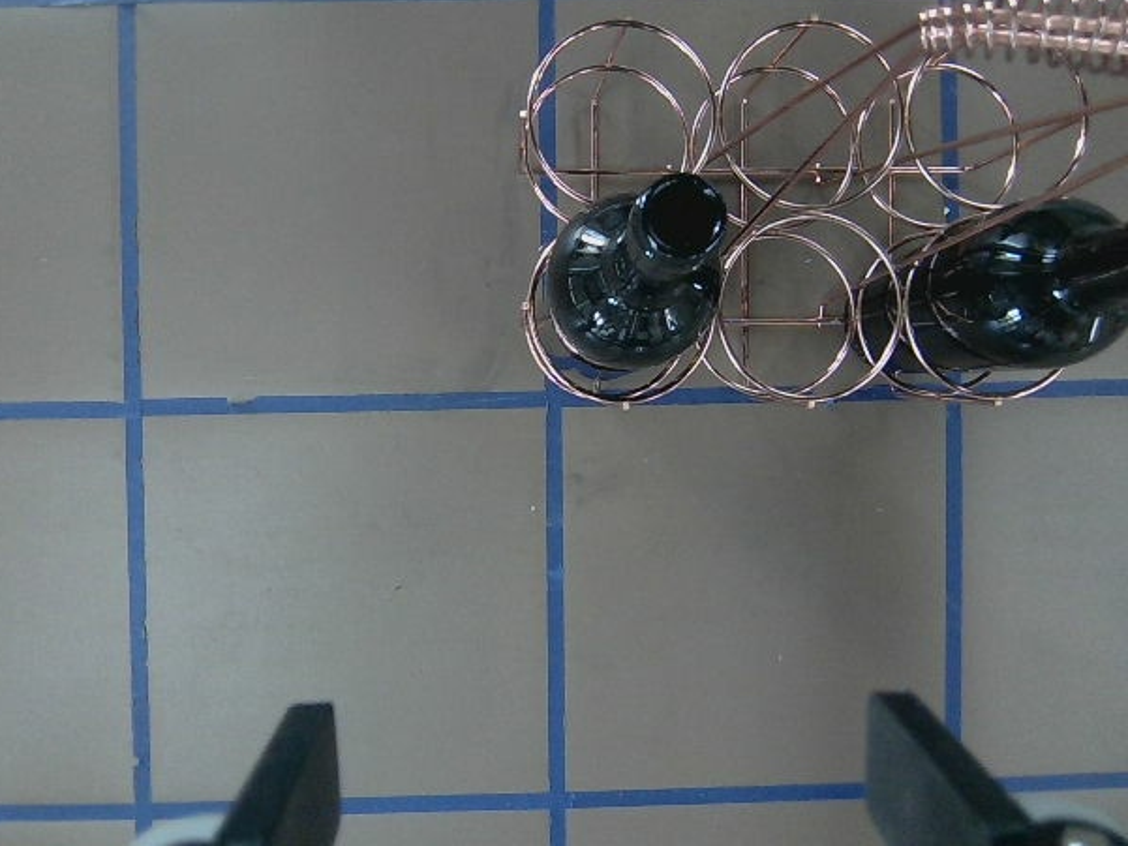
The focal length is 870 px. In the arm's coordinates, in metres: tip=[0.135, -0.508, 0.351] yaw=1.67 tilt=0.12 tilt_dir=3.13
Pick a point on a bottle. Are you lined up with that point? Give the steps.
Bottle: at (605, 284)
Where the gripper would land: (547, 512)
Error right in the picture: about 0.019 m
Error up in the picture: about 0.106 m
Picture right, in the arm's axes = (cos(yaw), sin(yaw)) = (cos(1.67), sin(1.67)) = (-0.099, 0.995)
Picture up, in the arm's axes = (-sin(yaw), cos(yaw)) = (-0.995, -0.099)
Move = error right * picture right + error up * picture up = 0.019 * (-0.099, 0.995) + 0.106 * (-0.995, -0.099) = (-0.107, 0.008) m
Target = tip + move = (0.135, -0.508) + (-0.107, 0.008) = (0.028, -0.500) m
Distance to move = sqrt((-0.107)^2 + 0.008^2) = 0.107 m
Lined up (within 0.02 m)? 0.107 >= 0.02, so no
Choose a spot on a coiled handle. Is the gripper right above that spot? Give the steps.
Coiled handle: at (1072, 21)
Where the gripper would land: (547, 512)
Error right in the picture: about 0.107 m
Error up in the picture: about 0.139 m
Picture right, in the arm's axes = (cos(yaw), sin(yaw)) = (cos(1.67), sin(1.67)) = (-0.099, 0.995)
Picture up, in the arm's axes = (-sin(yaw), cos(yaw)) = (-0.995, -0.099)
Move = error right * picture right + error up * picture up = 0.107 * (-0.099, 0.995) + 0.139 * (-0.995, -0.099) = (-0.149, 0.093) m
Target = tip + move = (0.135, -0.508) + (-0.149, 0.093) = (-0.014, -0.415) m
Distance to move = sqrt((-0.149)^2 + 0.093^2) = 0.176 m
Lined up (within 0.02 m)? 0.176 >= 0.02, so no
